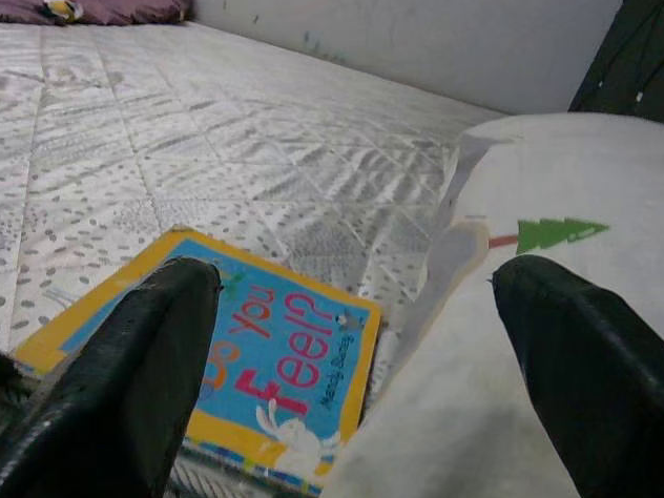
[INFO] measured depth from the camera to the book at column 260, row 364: 27.3 cm.
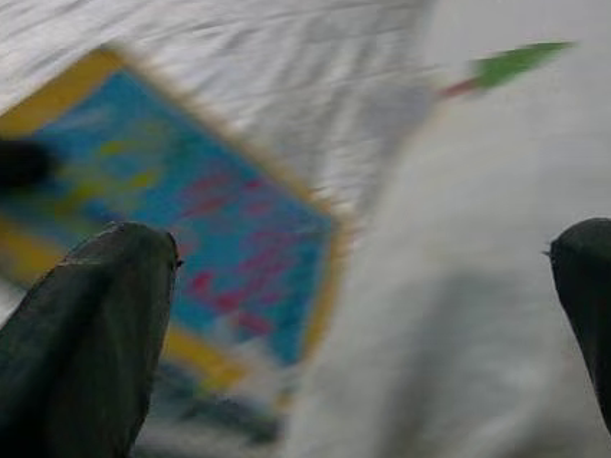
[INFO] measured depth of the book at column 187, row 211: 31.7 cm.
